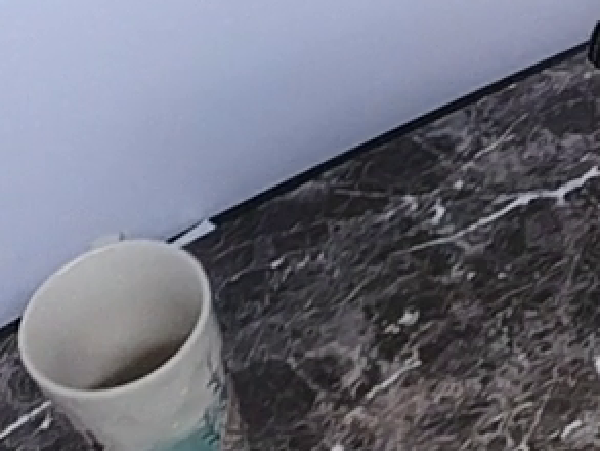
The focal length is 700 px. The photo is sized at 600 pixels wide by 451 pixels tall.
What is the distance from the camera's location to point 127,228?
1.815ft

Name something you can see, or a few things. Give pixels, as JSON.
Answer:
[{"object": "cup", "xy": [140, 376]}]

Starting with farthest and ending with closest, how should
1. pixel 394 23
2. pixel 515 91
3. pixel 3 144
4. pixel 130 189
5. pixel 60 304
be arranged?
pixel 515 91 → pixel 394 23 → pixel 130 189 → pixel 3 144 → pixel 60 304

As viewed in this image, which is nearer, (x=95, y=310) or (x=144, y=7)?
(x=95, y=310)

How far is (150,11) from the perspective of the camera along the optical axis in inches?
18.65

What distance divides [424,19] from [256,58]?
17.1cm

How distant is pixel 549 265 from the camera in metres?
0.471

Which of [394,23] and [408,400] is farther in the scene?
[394,23]

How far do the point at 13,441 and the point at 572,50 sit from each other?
2.202 ft

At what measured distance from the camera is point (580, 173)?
0.542m

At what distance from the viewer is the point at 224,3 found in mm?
500

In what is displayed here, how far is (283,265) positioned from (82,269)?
0.198 m

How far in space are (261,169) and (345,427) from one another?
0.865ft

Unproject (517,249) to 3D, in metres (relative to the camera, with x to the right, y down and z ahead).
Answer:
(0.156, 0.017, 0.489)

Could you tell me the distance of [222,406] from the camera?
32.8 cm

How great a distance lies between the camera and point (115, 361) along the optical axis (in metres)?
0.361

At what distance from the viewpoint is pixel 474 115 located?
623mm

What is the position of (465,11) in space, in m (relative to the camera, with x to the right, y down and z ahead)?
(0.153, -0.203, 0.629)
